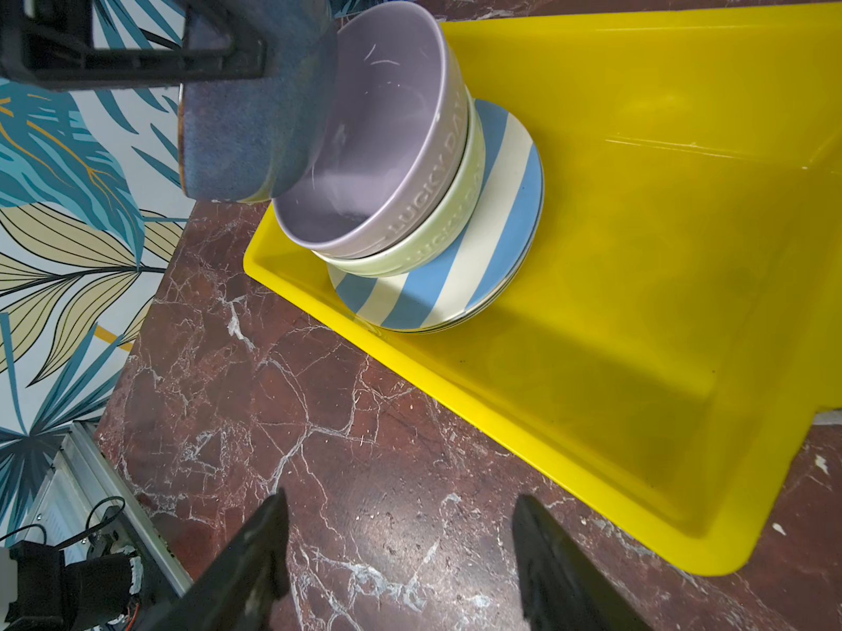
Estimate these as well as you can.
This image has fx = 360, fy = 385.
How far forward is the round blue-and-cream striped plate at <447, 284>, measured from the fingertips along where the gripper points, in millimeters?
197
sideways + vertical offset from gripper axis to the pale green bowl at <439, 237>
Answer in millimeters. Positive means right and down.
(31, -21)
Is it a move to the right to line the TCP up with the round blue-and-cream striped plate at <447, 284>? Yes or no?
yes
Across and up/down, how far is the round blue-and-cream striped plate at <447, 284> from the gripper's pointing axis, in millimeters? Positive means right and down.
(43, 24)
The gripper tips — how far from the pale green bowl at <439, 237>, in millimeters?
172
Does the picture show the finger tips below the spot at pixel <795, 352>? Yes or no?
yes
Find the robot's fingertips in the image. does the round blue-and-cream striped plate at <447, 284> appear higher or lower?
higher
